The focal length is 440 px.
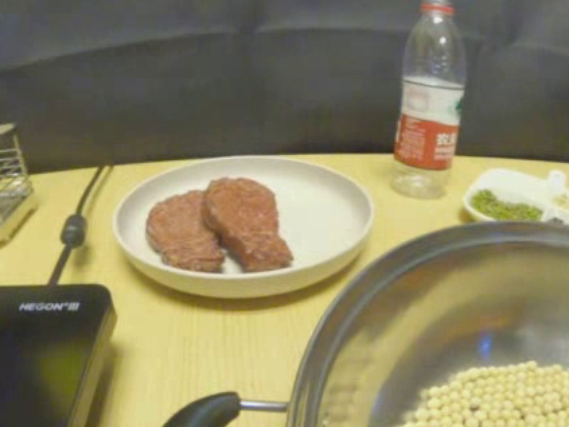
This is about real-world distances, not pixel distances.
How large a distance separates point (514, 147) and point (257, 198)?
44.0 cm

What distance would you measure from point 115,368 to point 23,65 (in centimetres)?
44.2

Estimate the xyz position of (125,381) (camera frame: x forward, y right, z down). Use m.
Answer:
(0.218, -0.091, 0.109)

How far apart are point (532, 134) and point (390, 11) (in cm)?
29.6

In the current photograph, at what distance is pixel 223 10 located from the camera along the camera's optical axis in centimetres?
46.0

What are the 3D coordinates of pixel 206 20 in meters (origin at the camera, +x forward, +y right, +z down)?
(0.463, -0.086, -0.265)

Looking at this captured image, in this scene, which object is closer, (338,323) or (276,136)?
(338,323)

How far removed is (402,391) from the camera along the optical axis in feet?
0.65

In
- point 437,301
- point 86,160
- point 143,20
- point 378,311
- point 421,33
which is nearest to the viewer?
point 378,311

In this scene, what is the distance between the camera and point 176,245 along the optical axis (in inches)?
12.66

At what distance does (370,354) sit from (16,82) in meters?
0.53

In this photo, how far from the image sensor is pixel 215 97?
511 mm

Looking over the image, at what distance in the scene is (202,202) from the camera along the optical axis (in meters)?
0.36

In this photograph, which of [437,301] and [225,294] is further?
[225,294]

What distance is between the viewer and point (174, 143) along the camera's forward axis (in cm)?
53.0

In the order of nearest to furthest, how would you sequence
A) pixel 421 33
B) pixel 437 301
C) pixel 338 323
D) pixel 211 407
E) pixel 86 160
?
pixel 211 407, pixel 338 323, pixel 437 301, pixel 421 33, pixel 86 160

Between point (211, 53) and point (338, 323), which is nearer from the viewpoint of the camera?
point (338, 323)

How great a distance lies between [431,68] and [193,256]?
29.7 centimetres

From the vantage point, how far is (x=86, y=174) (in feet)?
1.64

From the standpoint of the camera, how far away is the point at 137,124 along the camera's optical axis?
50.8 centimetres

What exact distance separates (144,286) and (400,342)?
193 millimetres

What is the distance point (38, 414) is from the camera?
135 millimetres

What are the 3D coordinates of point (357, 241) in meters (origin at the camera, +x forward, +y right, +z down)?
(0.307, 0.053, 0.022)
